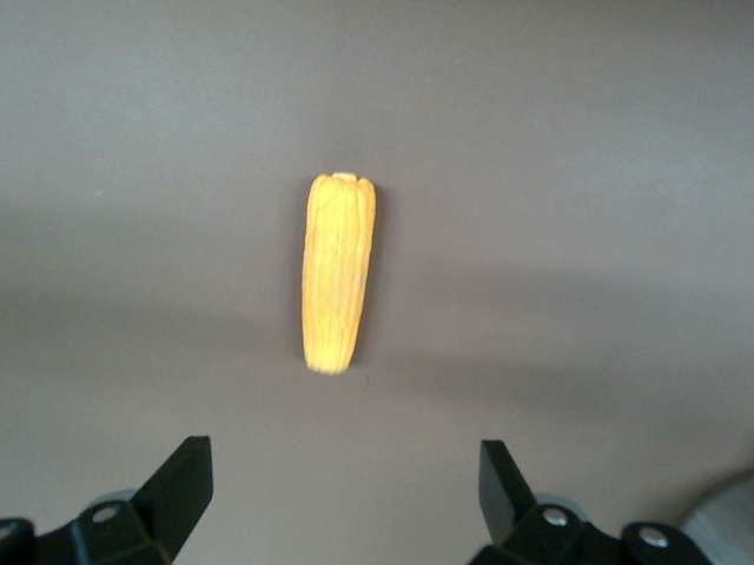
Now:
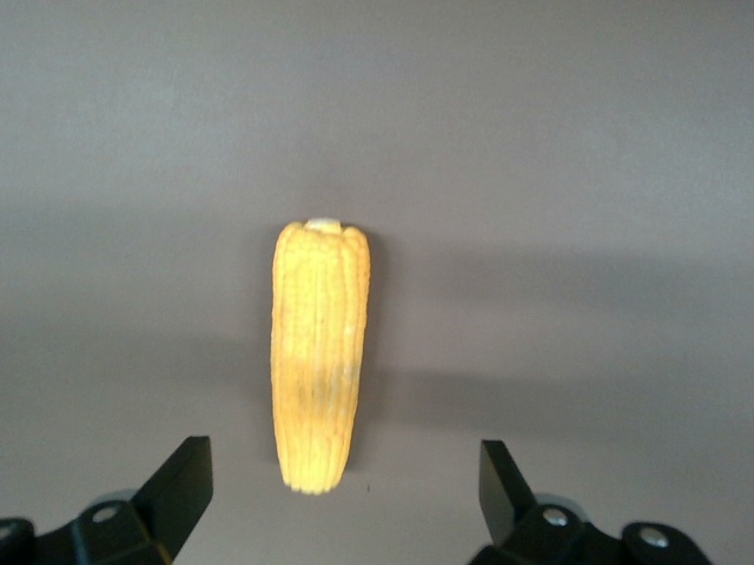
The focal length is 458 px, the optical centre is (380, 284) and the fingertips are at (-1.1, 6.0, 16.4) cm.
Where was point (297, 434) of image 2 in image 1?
[320, 324]
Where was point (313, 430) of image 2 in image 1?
[332, 321]
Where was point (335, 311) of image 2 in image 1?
[351, 234]
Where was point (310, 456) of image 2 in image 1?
[328, 341]
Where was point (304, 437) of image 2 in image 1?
[325, 325]
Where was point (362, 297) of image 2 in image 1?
[369, 226]
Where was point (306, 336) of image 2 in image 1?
[330, 252]
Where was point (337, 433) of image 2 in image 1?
[348, 327]
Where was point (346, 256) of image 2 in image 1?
[360, 196]
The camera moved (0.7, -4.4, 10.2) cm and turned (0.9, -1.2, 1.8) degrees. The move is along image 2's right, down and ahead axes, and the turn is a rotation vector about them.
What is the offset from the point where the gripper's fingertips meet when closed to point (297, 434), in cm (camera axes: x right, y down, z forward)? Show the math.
In image 1: (320, 324)
Lens distortion: small
With the camera's turn undone = (320, 324) rotated by (-0.9, 1.2, -1.8) degrees = (331, 333)
Shift in y = 333 - 434 = -101 px
Pixels from centre = 333 - 284 = 49 px
Depth = (focal length · move down - pixels from centre · move ahead) / shift = (458 · (-4.4) - 49 · 10.2) / (-101) = (-2015.2 - 499.8) / (-101) = -2515 / (-101) = 24.9 cm
Right of the camera = (x - centre x) · depth / focal length = (297 - 380) · 24.9 / 458 = -4.5 cm
Down from the camera = (y - centre y) · depth / focal length = (434 - 284) · 24.9 / 458 = 8.2 cm
From the fingertips = (right, down, depth) - fingertips = (-4.5, 8.2, 24.9) - (-1.1, 6.0, 16.4) = (-3.4, 2.2, 8.5) cm
Between the fingers? no
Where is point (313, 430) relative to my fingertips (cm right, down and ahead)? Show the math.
In image 1: (332, 321)
Lens distortion: small
With the camera's turn undone = (332, 321) rotated by (-0.9, 1.2, -1.8) degrees = (343, 330)
Shift in y = 330 - 430 = -100 px
Pixels from centre = 330 - 284 = 46 px
Depth = (focal length · move down - pixels from centre · move ahead) / shift = (458 · (-4.4) - 46 · 10.2) / (-100) = (-2015.2 - 469.2) / (-100) = -2484.4 / (-100) = 24.8 cm
Right of the camera = (x - centre x) · depth / focal length = (313 - 380) · 24.8 / 458 = -3.6 cm
Down from the camera = (y - centre y) · depth / focal length = (430 - 284) · 24.8 / 458 = 7.9 cm
From the fingertips = (right, down, depth) - fingertips = (-3.6, 7.9, 24.8) - (-1.1, 6.0, 16.4) = (-2.5, 1.9, 8.4) cm
Between the fingers? no
